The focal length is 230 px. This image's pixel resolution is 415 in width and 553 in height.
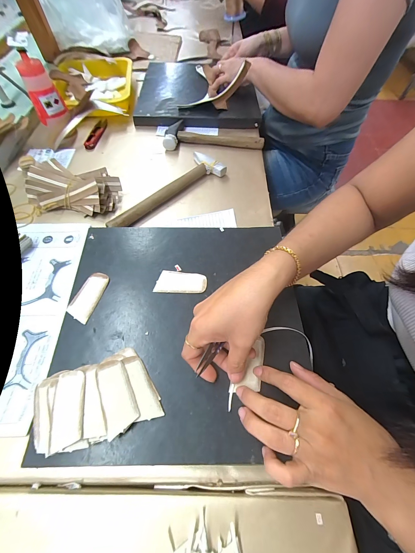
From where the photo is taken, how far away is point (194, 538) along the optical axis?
211 millimetres

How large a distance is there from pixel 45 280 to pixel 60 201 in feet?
0.489

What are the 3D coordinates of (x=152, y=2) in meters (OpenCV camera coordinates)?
(-0.237, -1.177, 1.003)

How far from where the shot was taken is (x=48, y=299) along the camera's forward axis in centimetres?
33.1

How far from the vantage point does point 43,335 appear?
1.004 feet

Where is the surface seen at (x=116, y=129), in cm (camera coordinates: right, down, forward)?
(-21.4, -34.5, 54.9)

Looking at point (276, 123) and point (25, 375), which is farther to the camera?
point (276, 123)

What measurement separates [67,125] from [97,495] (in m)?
0.625

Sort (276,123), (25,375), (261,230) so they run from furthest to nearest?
(276,123), (261,230), (25,375)

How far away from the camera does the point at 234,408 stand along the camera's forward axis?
24.7 cm

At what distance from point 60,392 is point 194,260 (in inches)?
8.71

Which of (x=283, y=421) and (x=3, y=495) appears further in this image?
(x=3, y=495)

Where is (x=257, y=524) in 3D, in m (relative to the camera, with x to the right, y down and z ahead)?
(0.047, 0.232, 0.218)

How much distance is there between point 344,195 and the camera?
0.293m

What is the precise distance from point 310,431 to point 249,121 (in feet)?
1.976

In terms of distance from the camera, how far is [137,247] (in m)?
0.352

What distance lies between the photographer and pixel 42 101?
463mm

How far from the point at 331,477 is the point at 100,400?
222mm

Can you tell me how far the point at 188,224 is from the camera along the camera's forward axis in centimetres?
41.1

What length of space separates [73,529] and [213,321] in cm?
23.3

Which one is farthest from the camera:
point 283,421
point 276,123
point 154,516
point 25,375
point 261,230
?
point 276,123

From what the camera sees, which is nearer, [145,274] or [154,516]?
[154,516]

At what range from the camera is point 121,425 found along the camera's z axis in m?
0.228
